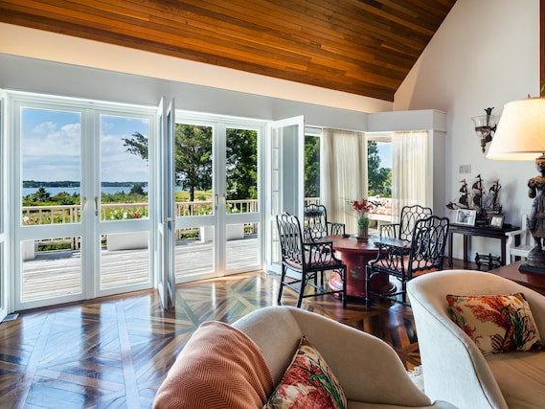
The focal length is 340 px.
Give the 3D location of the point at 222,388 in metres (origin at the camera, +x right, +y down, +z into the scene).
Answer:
(-0.12, 0.43, 0.81)

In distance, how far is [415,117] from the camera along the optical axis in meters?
5.66

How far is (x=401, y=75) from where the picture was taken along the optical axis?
20.4ft

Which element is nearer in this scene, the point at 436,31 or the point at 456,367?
the point at 456,367

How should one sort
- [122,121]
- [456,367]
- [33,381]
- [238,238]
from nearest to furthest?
[456,367] → [33,381] → [122,121] → [238,238]

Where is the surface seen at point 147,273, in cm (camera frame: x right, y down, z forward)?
(-157, 86, 434)

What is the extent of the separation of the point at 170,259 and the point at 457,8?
5.88 metres

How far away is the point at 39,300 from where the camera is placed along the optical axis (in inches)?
144

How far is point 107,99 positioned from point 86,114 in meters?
0.33

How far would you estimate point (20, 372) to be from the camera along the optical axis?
95.8 inches

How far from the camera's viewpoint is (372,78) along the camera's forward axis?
5945 mm

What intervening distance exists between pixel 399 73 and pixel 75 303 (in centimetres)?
610

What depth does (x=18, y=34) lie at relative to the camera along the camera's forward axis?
135 inches

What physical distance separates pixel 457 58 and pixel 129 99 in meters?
5.07

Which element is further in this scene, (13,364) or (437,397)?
(13,364)

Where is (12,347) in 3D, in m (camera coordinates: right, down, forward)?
(-2.07, 1.14, 2.79)

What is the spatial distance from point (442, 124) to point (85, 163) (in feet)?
17.4

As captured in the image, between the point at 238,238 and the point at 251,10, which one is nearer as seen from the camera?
the point at 251,10

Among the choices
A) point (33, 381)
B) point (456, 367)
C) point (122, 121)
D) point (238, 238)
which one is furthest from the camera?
point (238, 238)

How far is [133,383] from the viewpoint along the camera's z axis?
7.45ft

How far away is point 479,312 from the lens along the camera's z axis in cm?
170

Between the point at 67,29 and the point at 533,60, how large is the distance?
5.87 m

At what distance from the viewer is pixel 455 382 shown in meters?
1.49
